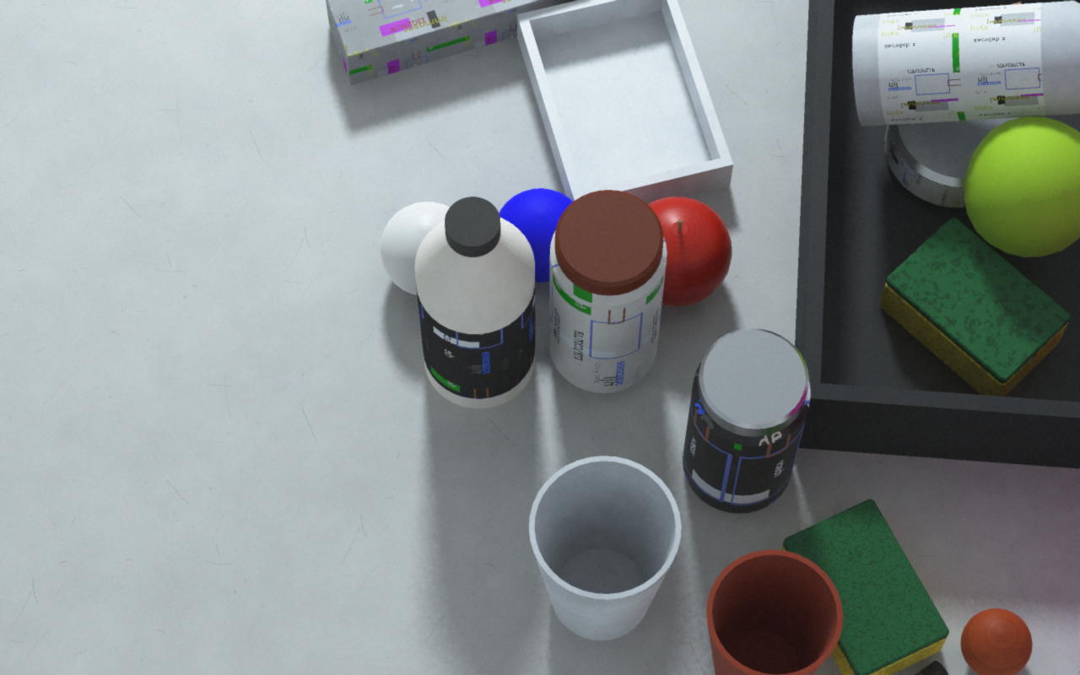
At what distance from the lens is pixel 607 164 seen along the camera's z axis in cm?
155.3

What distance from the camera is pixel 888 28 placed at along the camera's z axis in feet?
4.820

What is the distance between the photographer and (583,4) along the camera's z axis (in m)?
1.573

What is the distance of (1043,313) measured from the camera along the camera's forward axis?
4.820 feet

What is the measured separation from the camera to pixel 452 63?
1.587 meters

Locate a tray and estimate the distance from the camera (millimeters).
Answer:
(623,99), 1573 millimeters

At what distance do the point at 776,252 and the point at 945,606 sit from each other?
243 mm

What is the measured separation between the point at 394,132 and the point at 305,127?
56 millimetres

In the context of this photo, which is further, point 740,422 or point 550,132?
point 550,132

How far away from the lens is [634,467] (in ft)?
4.445

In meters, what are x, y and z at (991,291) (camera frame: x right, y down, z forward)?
(0.266, -0.027, 1.475)

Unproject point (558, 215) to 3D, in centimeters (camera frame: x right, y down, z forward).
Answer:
(1.1, -7.2, 148.1)

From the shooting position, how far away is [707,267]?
1472 mm

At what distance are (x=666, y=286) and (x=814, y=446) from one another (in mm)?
129

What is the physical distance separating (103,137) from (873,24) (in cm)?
48.2

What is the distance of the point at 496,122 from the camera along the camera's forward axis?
156.9cm

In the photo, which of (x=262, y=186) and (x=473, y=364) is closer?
(x=473, y=364)

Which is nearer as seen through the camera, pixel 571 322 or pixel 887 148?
pixel 571 322
